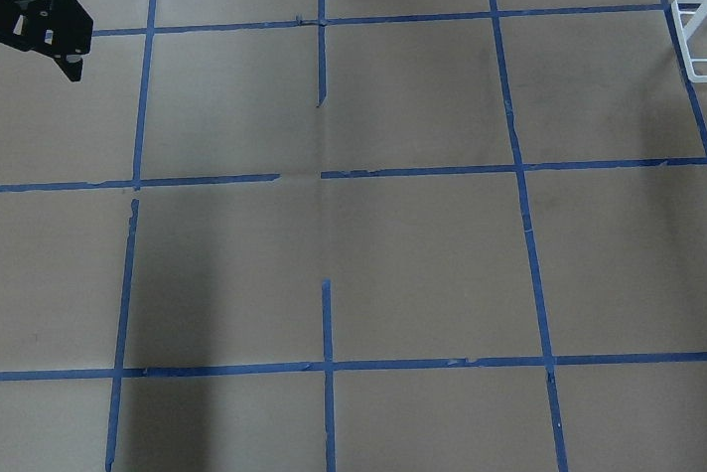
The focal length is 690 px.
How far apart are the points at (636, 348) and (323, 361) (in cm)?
35.1
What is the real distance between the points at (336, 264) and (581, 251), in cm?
29.3
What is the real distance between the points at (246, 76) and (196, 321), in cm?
34.2
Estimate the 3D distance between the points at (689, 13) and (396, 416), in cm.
66.0
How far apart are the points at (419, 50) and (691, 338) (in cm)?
48.4
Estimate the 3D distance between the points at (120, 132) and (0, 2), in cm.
47.6
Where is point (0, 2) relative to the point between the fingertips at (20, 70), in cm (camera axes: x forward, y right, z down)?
-10.1, 2.9, -2.8
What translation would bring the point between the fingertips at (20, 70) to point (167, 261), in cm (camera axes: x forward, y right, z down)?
28.8, 6.0, 18.6
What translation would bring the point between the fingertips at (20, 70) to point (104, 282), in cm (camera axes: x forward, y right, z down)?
28.0, -1.4, 21.0
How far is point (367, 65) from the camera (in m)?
0.950
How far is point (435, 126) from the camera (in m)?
0.904
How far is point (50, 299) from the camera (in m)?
0.835
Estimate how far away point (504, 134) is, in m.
0.896
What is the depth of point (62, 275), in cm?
84.8
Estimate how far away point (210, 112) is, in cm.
93.4
